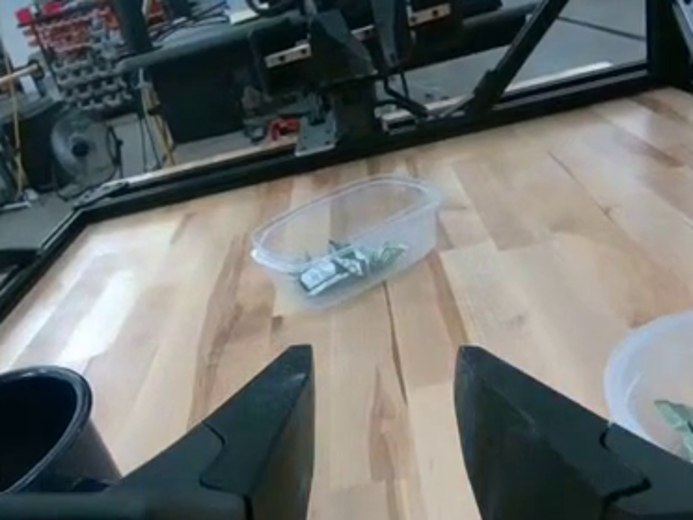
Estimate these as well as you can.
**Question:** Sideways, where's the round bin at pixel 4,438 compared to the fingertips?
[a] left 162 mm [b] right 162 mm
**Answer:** a

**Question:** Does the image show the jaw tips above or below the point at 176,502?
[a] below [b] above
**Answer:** b

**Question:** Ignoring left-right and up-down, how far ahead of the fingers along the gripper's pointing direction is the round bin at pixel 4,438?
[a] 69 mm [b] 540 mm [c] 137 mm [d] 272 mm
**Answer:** c

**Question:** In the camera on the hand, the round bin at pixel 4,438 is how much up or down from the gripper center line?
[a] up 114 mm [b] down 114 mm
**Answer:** b

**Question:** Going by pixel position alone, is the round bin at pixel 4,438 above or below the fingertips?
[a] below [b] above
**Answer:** a

